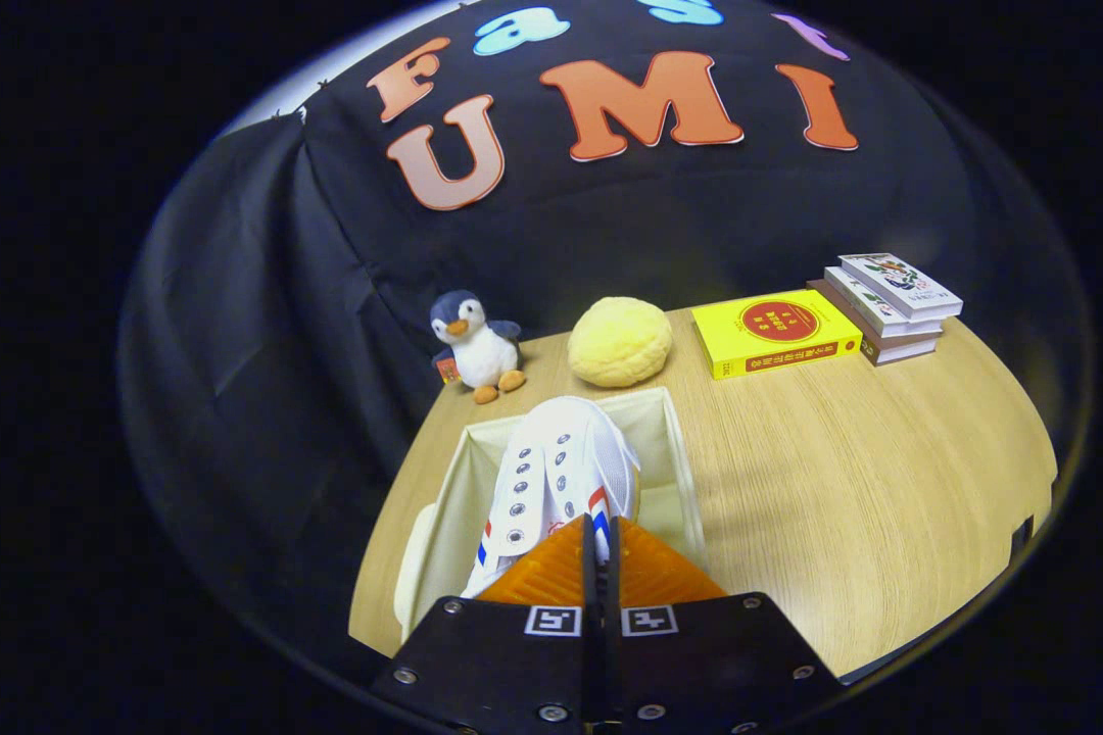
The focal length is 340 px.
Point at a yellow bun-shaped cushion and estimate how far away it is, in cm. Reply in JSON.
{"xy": [619, 341], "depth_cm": 47.4}
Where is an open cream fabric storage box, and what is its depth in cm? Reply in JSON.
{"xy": [686, 480], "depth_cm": 18.7}
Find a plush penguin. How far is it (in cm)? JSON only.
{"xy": [475, 345], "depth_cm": 55.7}
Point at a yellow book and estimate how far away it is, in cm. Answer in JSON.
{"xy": [773, 330], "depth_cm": 48.7}
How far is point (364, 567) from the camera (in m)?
0.316
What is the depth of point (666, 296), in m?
0.751
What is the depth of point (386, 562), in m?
0.324
